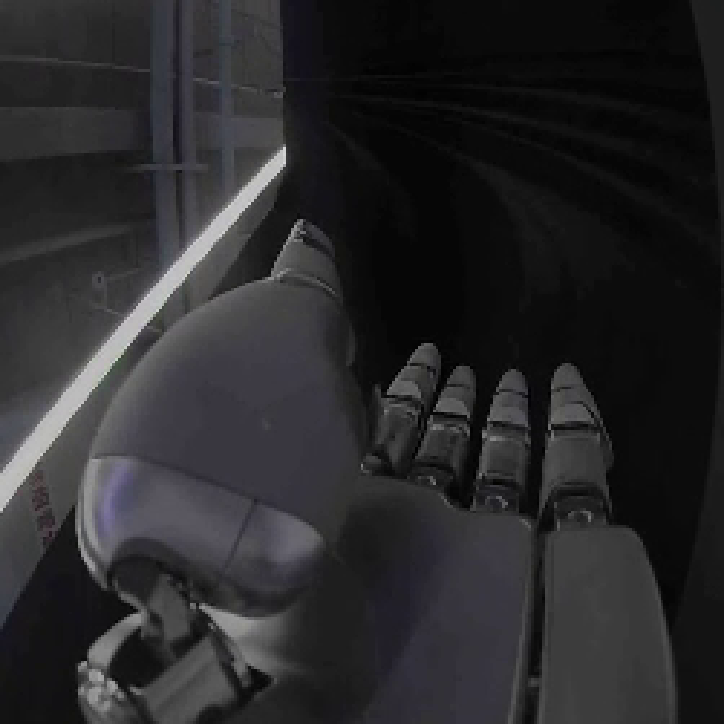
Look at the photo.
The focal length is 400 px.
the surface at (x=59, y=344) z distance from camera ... 2.11 m
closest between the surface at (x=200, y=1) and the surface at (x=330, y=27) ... The surface at (x=330, y=27)
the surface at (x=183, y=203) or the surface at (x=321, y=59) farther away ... The surface at (x=183, y=203)
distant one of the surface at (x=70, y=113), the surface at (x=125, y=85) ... The surface at (x=125, y=85)
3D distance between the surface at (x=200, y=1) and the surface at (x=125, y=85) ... 0.63 m
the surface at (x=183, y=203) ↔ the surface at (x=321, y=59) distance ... 1.09 m
